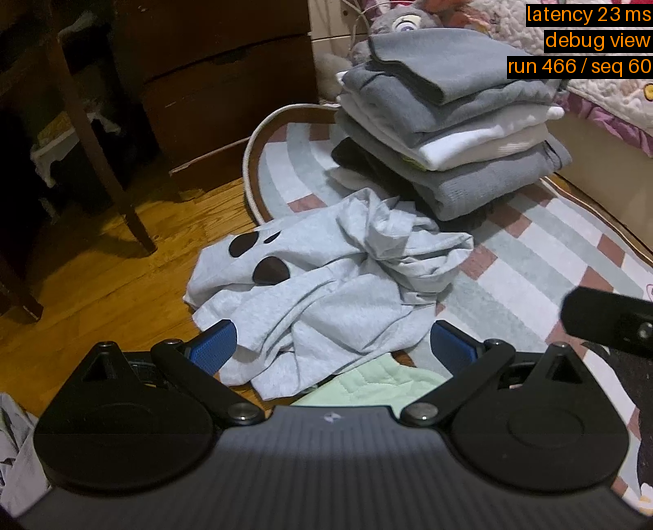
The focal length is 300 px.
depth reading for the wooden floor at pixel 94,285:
46.8 centimetres.
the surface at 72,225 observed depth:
60.5 centimetres.
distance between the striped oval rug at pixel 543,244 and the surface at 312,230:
39.2 centimetres.
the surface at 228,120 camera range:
53.5 centimetres.
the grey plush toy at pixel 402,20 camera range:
56.4 centimetres.
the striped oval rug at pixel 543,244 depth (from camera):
42.9 centimetres.
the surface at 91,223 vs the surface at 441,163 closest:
The surface at 441,163.
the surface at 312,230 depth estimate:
37.8 centimetres.
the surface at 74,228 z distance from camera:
59.4 centimetres.
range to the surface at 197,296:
38.4 centimetres.
